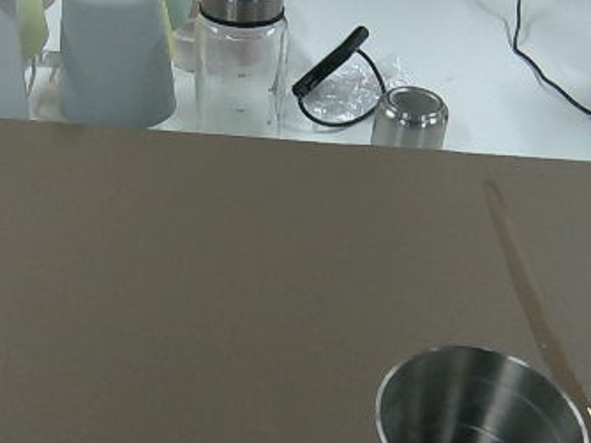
The camera sees the surface at 330,25 at a depth of 33.6 inches.
The surface at 454,408 lies at roughly 8.0 inches from the camera.
Taking depth into account, the surface at 138,16 and the surface at 454,408 are 14.4 inches apart.
The range from the camera to the surface at 152,230 is 16.1 inches.
The actual distance between the surface at 353,369 and the surface at 330,25 is close to 22.5 inches.
The actual distance between the surface at 397,320 and the surface at 521,205 is close to 4.8 inches.
